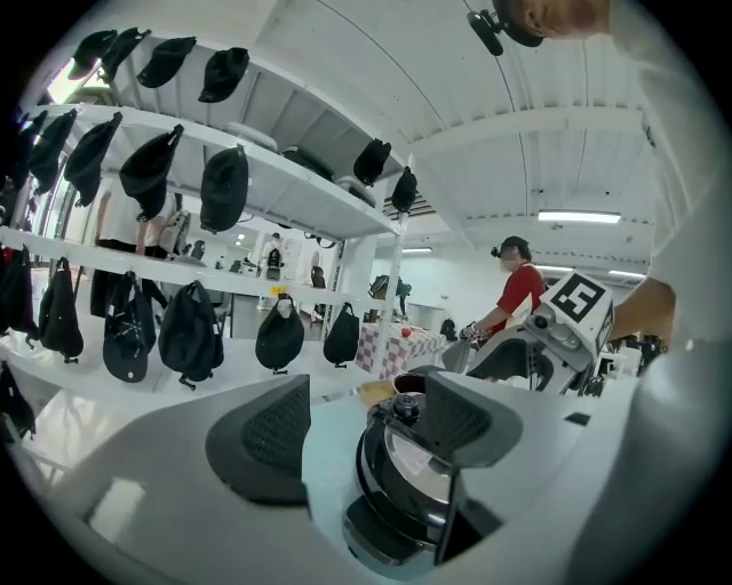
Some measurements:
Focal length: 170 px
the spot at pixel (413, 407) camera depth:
200 mm
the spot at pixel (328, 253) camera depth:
3836 mm
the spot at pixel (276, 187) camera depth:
625 mm
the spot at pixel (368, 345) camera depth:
1401 mm
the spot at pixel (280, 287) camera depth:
523 mm
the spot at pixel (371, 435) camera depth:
181 mm
